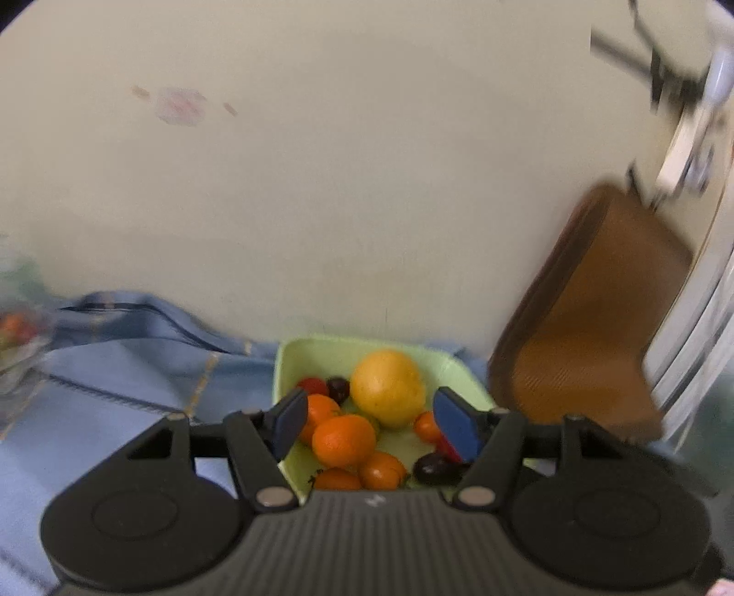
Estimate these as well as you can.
Give an estimate of the distance between the blue cloth located at x=114, y=390 and the light green bowl located at x=293, y=361.
=> Around 15.3 centimetres.
Is the camera more than 40 centimetres away from the blue cloth located at x=114, y=390? Answer yes or no.
=> No.
Say the depth of the large yellow citrus located at x=387, y=387.
=> Around 25.7 centimetres.
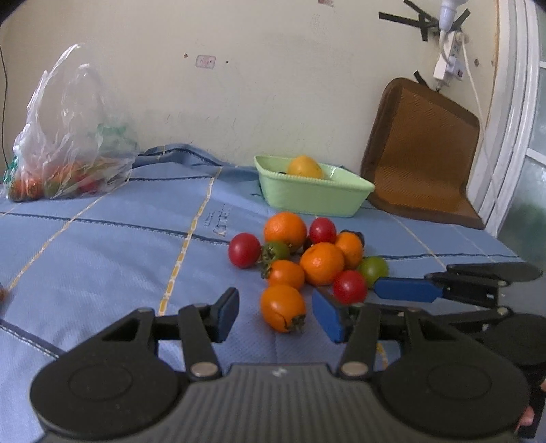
Give an estimate of the distance between the yellow-orange fruit located at x=304, y=167 and the orange persimmon located at x=282, y=307.
=> Around 30.1 centimetres.
Is the camera more than 30 centimetres away from the orange persimmon located at x=282, y=307? Answer yes or no.
=> No.
Say the depth of the spot at pixel x=296, y=233.
=> Around 23.0 centimetres.
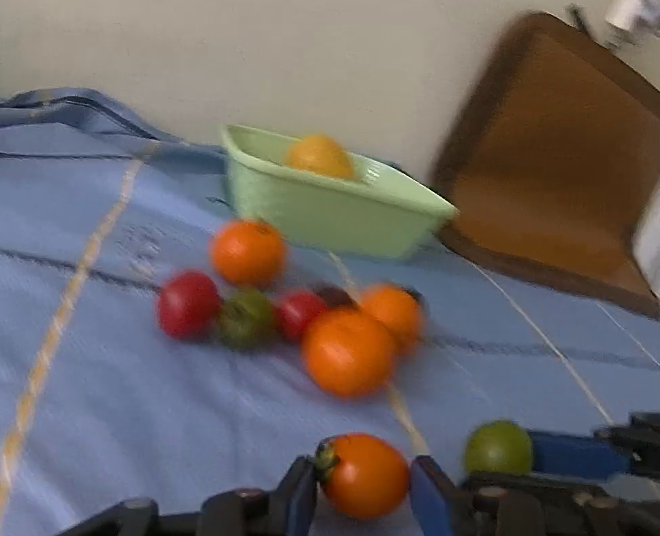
Give an estimate of the distance between the spot at pixel x=514, y=46 and the green tomato located at x=497, y=447.
=> Around 43.6 centimetres.
Is the camera more than 50 centimetres away from the spot at pixel x=337, y=347? Answer yes or no.
=> No.
Say the depth of the green tomato located at x=497, y=447.
=> Around 17.3 centimetres.
